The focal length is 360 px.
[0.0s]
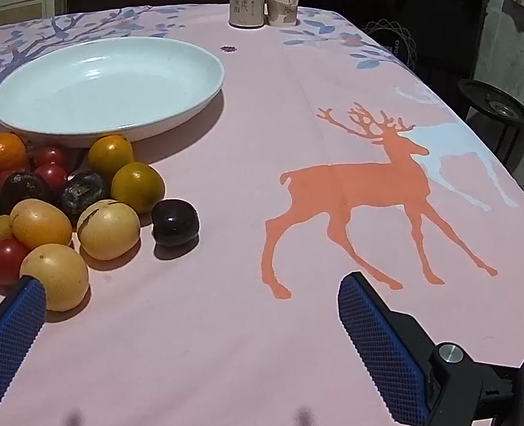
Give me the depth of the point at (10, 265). 18.0 cm
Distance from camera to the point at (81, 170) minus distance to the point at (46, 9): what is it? -85.3 cm
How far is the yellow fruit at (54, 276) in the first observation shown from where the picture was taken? 17.1 cm
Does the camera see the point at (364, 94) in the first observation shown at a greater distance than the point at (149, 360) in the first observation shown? yep
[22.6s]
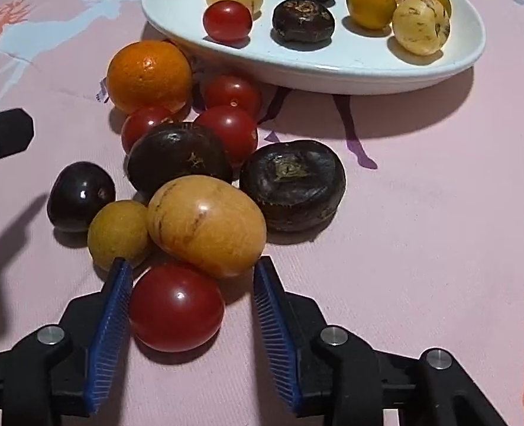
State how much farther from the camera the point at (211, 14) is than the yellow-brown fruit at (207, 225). 9.2 cm
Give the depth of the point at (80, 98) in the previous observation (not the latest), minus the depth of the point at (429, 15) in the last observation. 17.4 cm
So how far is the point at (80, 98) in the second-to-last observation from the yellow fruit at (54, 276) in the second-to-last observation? 26.8 cm
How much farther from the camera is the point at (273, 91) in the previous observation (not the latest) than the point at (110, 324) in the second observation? 32.6 cm
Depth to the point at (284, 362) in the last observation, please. 8.1 cm
